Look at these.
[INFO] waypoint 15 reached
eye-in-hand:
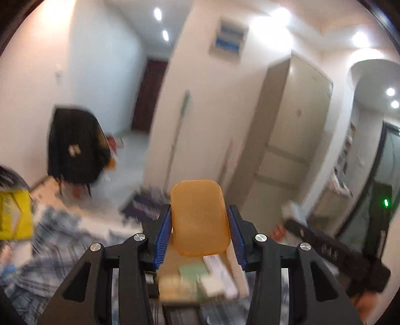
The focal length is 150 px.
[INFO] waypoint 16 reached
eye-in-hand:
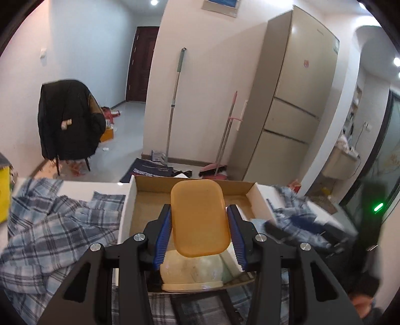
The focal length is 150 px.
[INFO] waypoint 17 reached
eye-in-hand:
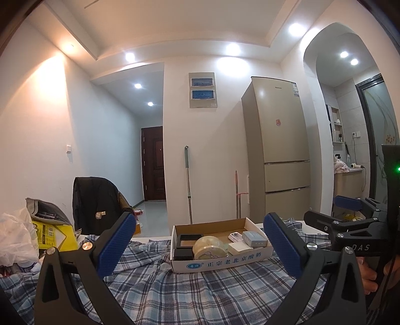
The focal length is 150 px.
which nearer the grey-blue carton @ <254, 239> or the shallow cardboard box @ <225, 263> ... The shallow cardboard box.
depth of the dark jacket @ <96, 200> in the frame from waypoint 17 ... 1.17 m.
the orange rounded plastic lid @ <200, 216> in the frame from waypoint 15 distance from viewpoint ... 0.11 m.
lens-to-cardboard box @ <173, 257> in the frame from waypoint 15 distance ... 0.32 m.
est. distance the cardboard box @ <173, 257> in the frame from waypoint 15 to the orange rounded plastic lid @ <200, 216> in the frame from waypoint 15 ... 0.28 m.
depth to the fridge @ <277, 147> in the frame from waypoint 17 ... 1.21 m.
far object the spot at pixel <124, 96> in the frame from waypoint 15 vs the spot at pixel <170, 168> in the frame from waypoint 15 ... The spot at pixel <124, 96> in the frame from waypoint 15.
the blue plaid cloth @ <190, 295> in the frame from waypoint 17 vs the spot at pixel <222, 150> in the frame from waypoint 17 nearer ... The blue plaid cloth @ <190, 295> in the frame from waypoint 17.
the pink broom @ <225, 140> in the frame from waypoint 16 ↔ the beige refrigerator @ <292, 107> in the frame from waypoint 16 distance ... 0.64 m.
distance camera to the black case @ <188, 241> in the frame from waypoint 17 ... 0.41 m.
